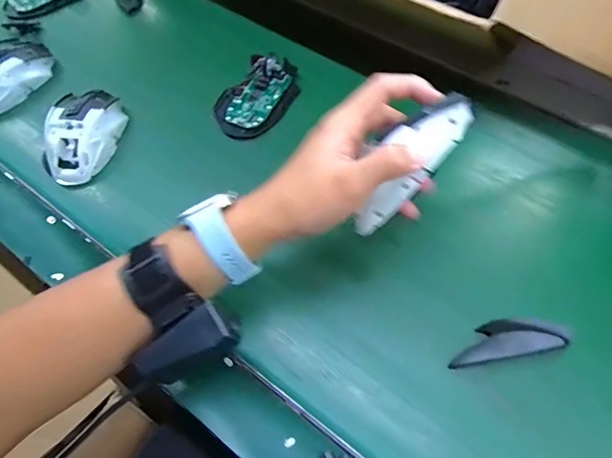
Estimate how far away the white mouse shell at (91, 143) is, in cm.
44.9
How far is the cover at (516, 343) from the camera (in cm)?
34.7
